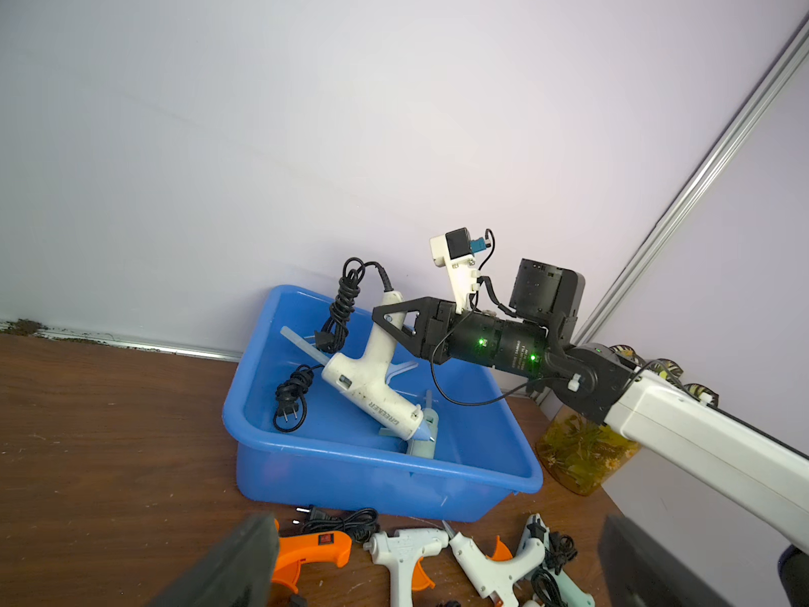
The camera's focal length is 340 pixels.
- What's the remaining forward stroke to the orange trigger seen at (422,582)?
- 162mm.
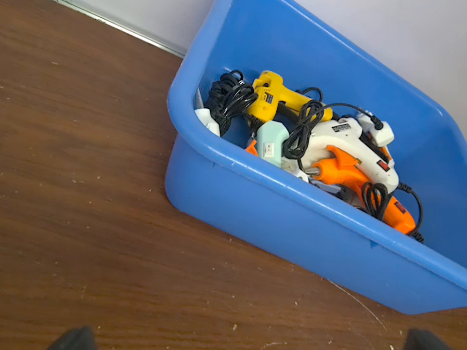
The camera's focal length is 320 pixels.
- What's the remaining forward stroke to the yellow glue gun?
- 330mm.
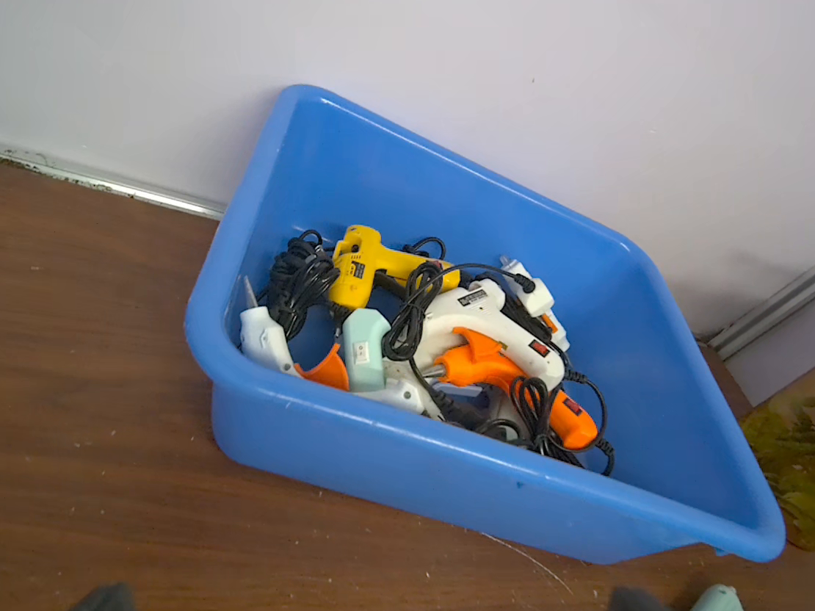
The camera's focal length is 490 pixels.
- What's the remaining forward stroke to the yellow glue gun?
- 329mm.
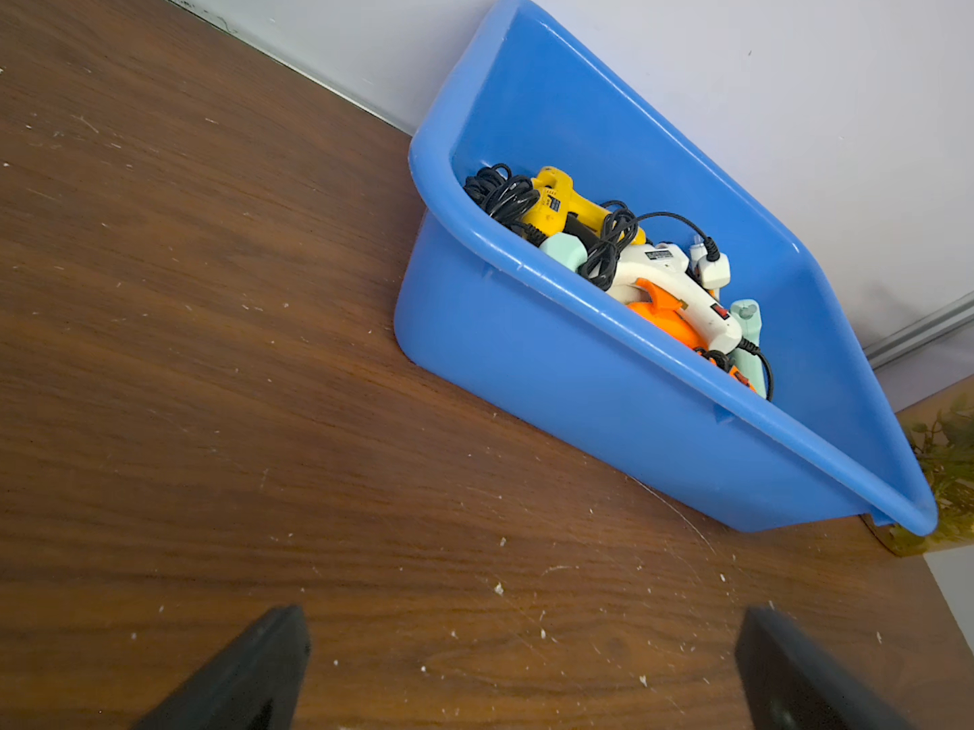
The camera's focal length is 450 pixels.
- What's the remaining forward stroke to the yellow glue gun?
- 321mm.
